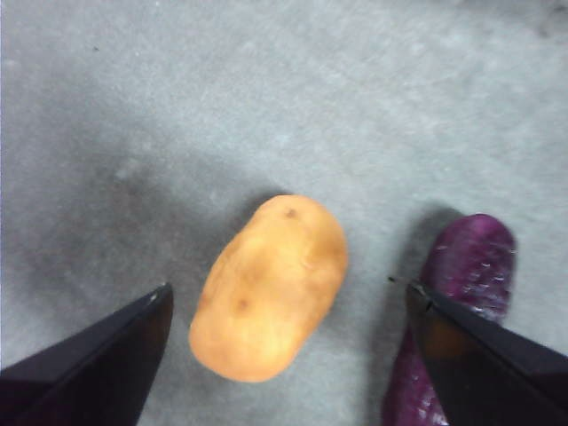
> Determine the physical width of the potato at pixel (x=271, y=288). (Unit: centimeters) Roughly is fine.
~6 cm
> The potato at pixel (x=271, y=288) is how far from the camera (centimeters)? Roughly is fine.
~18 cm
